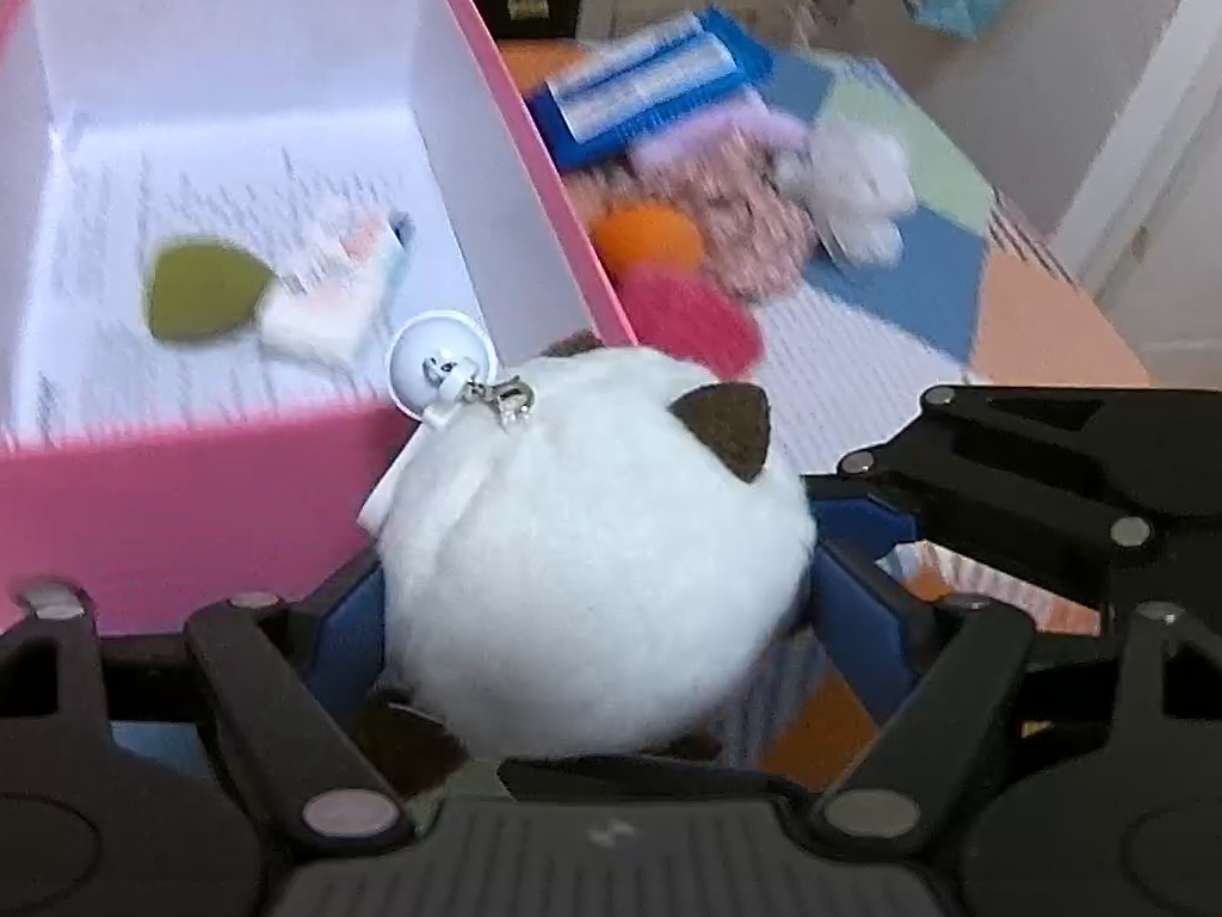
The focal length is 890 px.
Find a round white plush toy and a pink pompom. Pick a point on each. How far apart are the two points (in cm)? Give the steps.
Round white plush toy: at (585, 555), depth ~ 12.7 cm
Pink pompom: at (698, 317), depth ~ 35.3 cm
Difference in the image plane ~ 5.8 cm
Depth difference = 35.3 - 12.7 = 22.6 cm
Straight-line distance = sqrt(difference in the image plane**2 + depth difference**2) = sqrt(5.8**2 + 22.6**2) = 23.3 cm
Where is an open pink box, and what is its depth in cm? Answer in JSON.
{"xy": [119, 519], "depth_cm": 20.0}
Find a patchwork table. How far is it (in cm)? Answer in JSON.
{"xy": [1026, 317], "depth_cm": 45.5}
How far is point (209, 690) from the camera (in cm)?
8.0
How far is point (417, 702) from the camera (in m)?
0.13
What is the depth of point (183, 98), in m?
0.41
